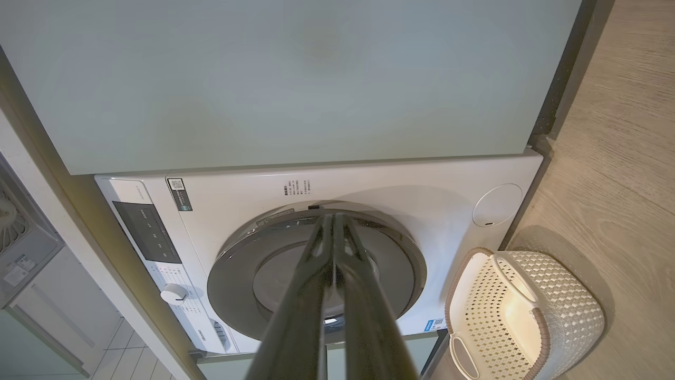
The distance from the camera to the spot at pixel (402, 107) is 40.2 centimeters.
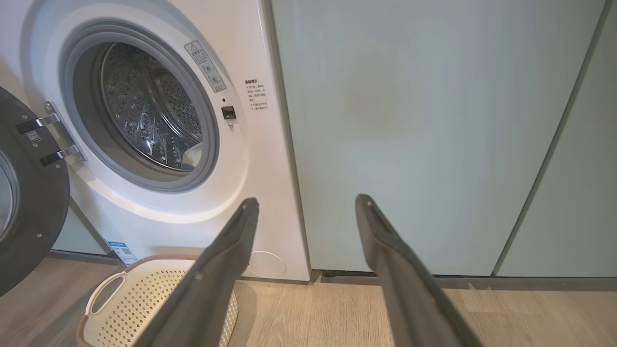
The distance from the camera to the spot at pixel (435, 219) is 46.1 centimeters.
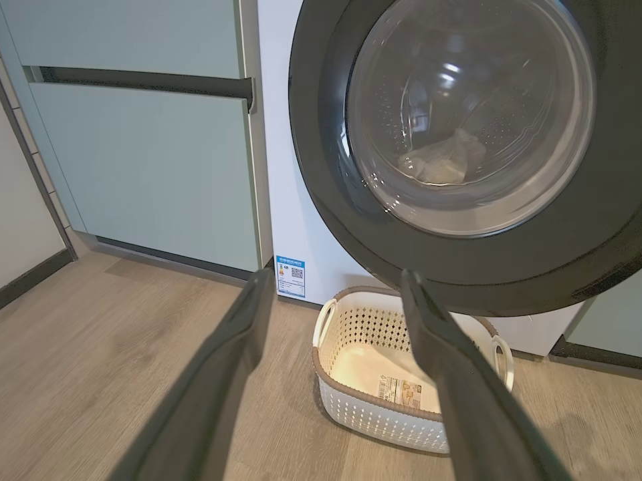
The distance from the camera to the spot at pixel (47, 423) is 60.2 centimeters.
